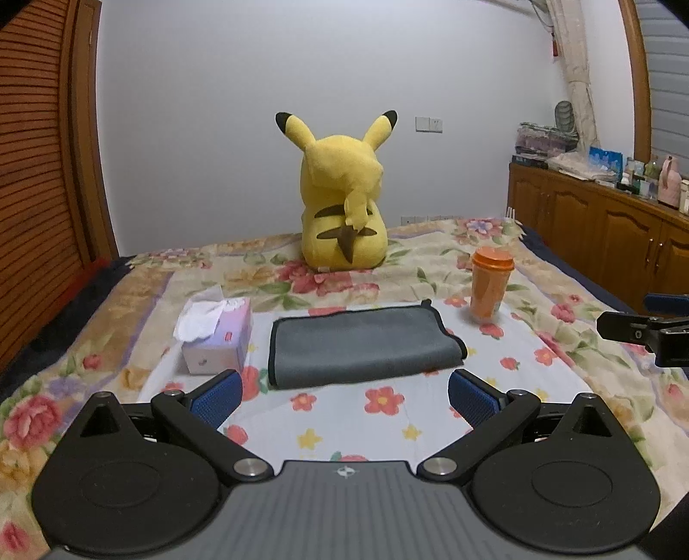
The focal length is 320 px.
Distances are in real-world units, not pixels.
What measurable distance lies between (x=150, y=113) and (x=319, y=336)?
5.740ft

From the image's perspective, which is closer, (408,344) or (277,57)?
(408,344)

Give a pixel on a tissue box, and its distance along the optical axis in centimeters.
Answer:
(215,336), 46.1 centimeters

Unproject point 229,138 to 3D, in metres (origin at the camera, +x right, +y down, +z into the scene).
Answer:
(-0.655, -0.879, 1.526)

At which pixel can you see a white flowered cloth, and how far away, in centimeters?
(345, 414), 40.4 centimeters

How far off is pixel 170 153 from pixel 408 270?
5.016ft

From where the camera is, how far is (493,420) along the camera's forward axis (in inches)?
3.06

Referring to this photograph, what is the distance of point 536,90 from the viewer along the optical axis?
1566 millimetres

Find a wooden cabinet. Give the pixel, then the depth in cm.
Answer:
(603, 233), 114.0 cm

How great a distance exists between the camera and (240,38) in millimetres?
1252

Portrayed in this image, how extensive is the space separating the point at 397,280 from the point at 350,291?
134mm

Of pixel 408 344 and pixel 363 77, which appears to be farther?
pixel 363 77

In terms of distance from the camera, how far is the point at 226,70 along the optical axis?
1.334 m

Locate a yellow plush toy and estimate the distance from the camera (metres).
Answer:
(345, 203), 0.771 metres

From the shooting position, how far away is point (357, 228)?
783 mm

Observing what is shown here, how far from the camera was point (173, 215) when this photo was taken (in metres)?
1.661

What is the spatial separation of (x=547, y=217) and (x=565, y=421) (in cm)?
192.1

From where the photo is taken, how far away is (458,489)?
5.2 cm

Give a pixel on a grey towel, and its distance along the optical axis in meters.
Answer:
(362, 345), 0.518 meters

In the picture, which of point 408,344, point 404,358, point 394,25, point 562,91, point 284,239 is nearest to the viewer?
point 404,358

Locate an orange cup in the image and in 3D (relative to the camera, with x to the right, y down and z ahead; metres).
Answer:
(489, 284), at (0.258, -0.025, 0.547)

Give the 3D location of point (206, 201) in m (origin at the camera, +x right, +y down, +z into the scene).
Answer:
(-0.817, -0.559, 1.665)

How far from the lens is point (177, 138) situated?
1.457 metres
